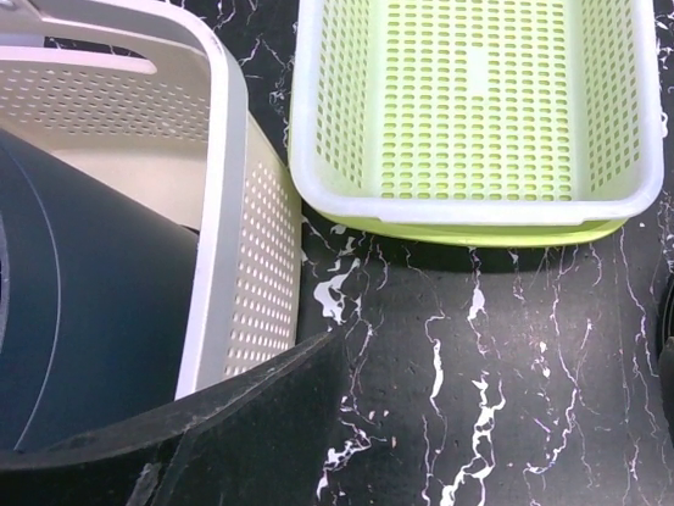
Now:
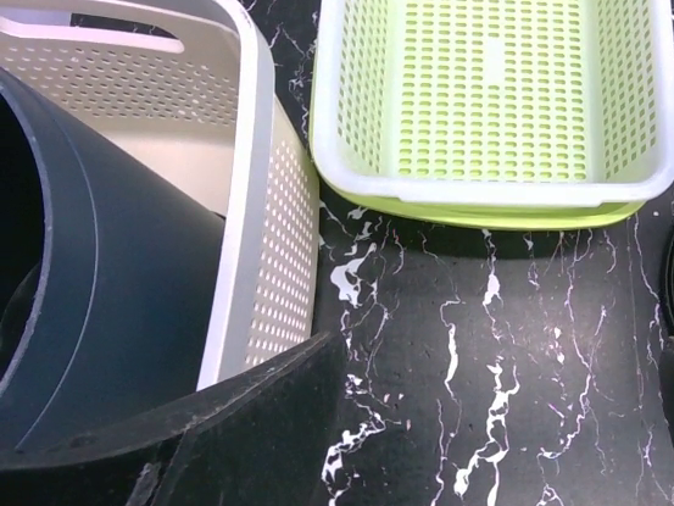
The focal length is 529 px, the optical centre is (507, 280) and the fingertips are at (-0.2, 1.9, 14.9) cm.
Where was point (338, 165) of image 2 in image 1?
[316, 185]
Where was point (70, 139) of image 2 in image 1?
[21, 166]
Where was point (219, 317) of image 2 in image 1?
[196, 331]
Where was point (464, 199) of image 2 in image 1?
[446, 219]
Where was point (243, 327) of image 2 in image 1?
[220, 342]
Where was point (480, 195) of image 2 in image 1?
[462, 214]
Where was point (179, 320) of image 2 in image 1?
[153, 335]
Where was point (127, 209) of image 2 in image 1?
[91, 224]
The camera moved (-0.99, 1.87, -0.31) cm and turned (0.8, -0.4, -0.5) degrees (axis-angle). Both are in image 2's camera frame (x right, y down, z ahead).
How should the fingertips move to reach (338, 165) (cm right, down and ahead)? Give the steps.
Match in image 1: (316, 185)
Lens distortion: small
Corrected for the turn = (316, 185) rotated by (-0.8, 0.4, 0.5) degrees = (321, 191)
Disparity in y = 191 - 165 = 26 px
Pixels from centre = 191 - 280 = -89 px
Depth = (focal length * move down - pixels from centre * move ahead) / disparity = (529 * 1.87 - (-89) * (-0.31)) / 26 = (989.23 - 27.59) / 26 = 961.64 / 26 = 37.0 cm
Right of the camera = (x - centre x) * depth / focal length = (338 - 507) * 37.0 / 529 = -11.8 cm
Down from the camera = (y - centre y) * depth / focal length = (165 - 280) * 37.0 / 529 = -8.0 cm
From the fingertips = (right, down, depth) - fingertips = (-11.8, -8.0, 37.0) - (-0.2, 1.9, 14.9) = (-11.6, -9.9, 22.1) cm
Between the fingers? no
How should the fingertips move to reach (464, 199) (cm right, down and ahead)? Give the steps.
Match in image 1: (446, 219)
Lens distortion: small
Corrected for the turn = (446, 219) rotated by (-0.8, 0.4, 0.5) degrees = (450, 226)
Disparity in y = 226 - 199 = 27 px
Pixels from centre = 226 - 280 = -54 px
Depth = (focal length * move down - pixels from centre * move ahead) / disparity = (529 * 1.87 - (-54) * (-0.31)) / 27 = (989.23 - 16.74) / 27 = 972.49 / 27 = 36.0 cm
Right of the camera = (x - centre x) * depth / focal length = (464 - 507) * 36.0 / 529 = -2.9 cm
Down from the camera = (y - centre y) * depth / focal length = (199 - 280) * 36.0 / 529 = -5.5 cm
From the fingertips = (right, down, depth) - fingertips = (-2.9, -5.5, 36.0) - (-0.2, 1.9, 14.9) = (-2.7, -7.4, 21.1) cm
Between the fingers? no
